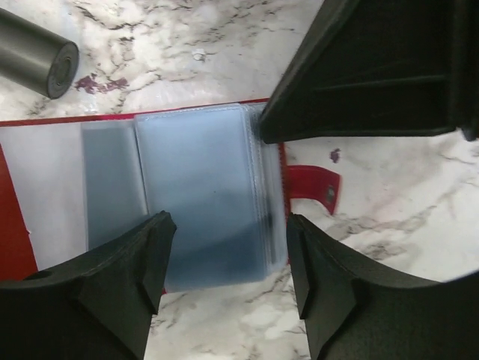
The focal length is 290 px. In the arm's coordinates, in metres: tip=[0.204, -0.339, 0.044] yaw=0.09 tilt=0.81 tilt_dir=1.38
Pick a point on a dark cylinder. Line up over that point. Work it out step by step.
Dark cylinder: pixel (39, 59)
Spot straight below the gripper: (226, 218)
Offset right in the picture ≈ -0.081 m
Offset up in the picture ≈ 0.074 m
Picture right, in the arm's axes = (cos(yaw), sin(yaw)) = (cos(0.09), sin(0.09)) = (0.996, 0.090)
Picture up, in the arm's axes = (-sin(yaw), cos(yaw)) = (-0.090, 0.996)
Move = offset right × picture right + offset up × picture up = -0.081 × (0.996, 0.090) + 0.074 × (-0.090, 0.996) = (-0.087, 0.066) m
Goal = tip + move = (0.204, -0.339) + (-0.087, 0.066) = (0.117, -0.273) m
Distance to move = √((-0.087)² + 0.066²) = 0.109 m
Lined up already (within 0.02 m)? 0.109 ≥ 0.02, so no
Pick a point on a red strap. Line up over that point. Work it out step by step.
Red strap: pixel (315, 183)
Spot straight below the gripper: (226, 218)
Offset right in the picture ≈ 0.065 m
Offset up in the picture ≈ 0.014 m
Picture right, in the arm's axes = (cos(yaw), sin(yaw)) = (cos(0.09), sin(0.09)) = (0.996, 0.090)
Picture up, in the arm's axes = (-sin(yaw), cos(yaw)) = (-0.090, 0.996)
Move = offset right × picture right + offset up × picture up = 0.065 × (0.996, 0.090) + 0.014 × (-0.090, 0.996) = (0.063, 0.020) m
Goal = tip + move = (0.204, -0.339) + (0.063, 0.020) = (0.267, -0.319) m
Distance to move = √(0.063² + 0.020²) = 0.066 m
Lined up already (within 0.02 m)? 0.066 ≥ 0.02, so no
